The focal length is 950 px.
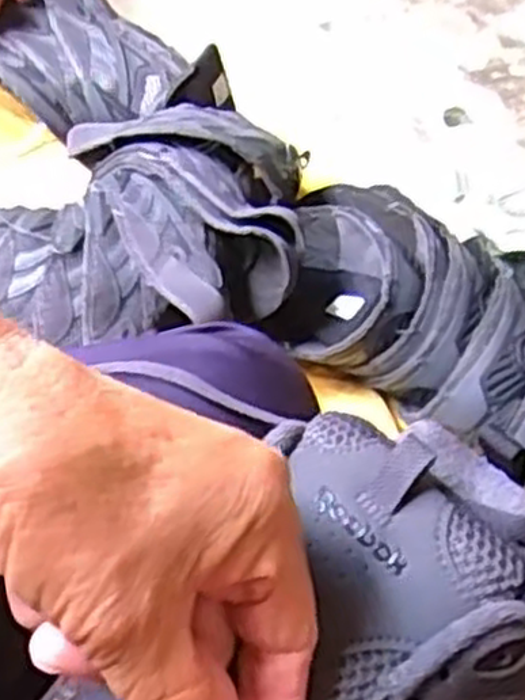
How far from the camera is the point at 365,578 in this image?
290mm

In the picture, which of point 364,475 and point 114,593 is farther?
point 364,475

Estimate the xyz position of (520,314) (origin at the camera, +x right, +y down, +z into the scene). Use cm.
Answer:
(21.2, -3.1, 79.1)

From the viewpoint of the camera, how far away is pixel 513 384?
30.56 inches

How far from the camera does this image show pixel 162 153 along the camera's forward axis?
2.769 feet

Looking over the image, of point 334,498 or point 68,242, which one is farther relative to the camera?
point 68,242

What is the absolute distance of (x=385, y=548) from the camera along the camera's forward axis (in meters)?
0.29

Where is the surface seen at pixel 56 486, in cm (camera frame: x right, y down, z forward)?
(-4.7, 3.0, 22.0)

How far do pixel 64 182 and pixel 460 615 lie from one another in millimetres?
837

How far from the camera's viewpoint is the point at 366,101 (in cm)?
111.9

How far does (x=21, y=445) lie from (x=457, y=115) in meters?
0.87

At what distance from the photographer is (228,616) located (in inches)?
10.49

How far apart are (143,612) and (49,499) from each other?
36 mm

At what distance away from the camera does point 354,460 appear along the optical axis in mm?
305

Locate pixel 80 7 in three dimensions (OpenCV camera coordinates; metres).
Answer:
(-0.188, -0.354, 0.950)

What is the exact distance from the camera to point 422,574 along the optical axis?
28.7 cm

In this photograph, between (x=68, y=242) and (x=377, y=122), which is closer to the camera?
(x=68, y=242)

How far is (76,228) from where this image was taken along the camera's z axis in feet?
2.59

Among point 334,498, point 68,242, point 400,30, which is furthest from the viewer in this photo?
point 400,30

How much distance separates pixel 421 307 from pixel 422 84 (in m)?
0.45

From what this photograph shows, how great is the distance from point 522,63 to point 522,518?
3.195 feet

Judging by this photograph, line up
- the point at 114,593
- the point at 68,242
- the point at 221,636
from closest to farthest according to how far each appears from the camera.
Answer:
the point at 114,593 < the point at 221,636 < the point at 68,242

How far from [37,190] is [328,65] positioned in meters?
0.40
